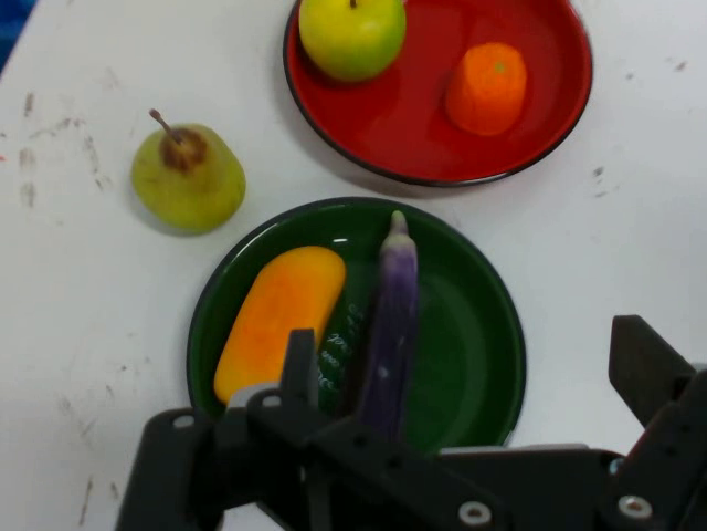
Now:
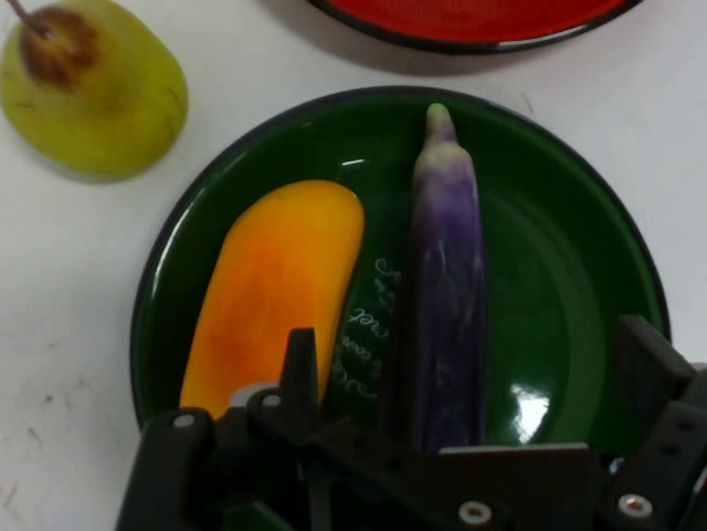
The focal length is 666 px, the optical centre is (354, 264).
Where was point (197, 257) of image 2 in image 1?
[237, 285]
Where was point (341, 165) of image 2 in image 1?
[334, 241]
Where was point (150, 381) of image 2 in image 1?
[199, 356]
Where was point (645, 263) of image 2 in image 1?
[514, 321]
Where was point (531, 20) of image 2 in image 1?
[462, 170]
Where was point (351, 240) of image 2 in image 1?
[336, 285]
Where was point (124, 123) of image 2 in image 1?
[209, 198]
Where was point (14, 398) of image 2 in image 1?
[101, 365]
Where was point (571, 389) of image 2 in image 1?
[465, 400]
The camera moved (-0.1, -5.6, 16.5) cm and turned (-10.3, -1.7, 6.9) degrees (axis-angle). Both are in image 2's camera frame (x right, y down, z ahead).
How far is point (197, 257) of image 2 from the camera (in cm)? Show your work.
Match in image 1: (237, 285)
Lens distortion: small
Corrected for the turn = (237, 285) rotated by (10.3, 1.7, -6.9) degrees = (252, 178)
Shift in y = 178 - 257 = -79 px
Pixels from centre = 178 - 264 = -86 px
Depth = (focal length * move down - pixels from centre * move ahead) / shift = (666 * (-5.6) - (-86) * 16.5) / (-79) = (-3729.6 - (-1419)) / (-79) = -2310.6 / (-79) = 29.2 cm
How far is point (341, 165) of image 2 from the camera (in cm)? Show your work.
Match in image 1: (334, 241)
Lens distortion: small
Corrected for the turn = (334, 241) rotated by (10.3, 1.7, -6.9) degrees = (344, 121)
Shift in y = 121 - 165 = -44 px
Pixels from centre = 121 - 264 = -143 px
Depth = (focal length * move down - pixels from centre * move ahead) / shift = (666 * (-5.6) - (-143) * 16.5) / (-44) = (-3729.6 - (-2359.5)) / (-44) = -1370.1 / (-44) = 31.1 cm
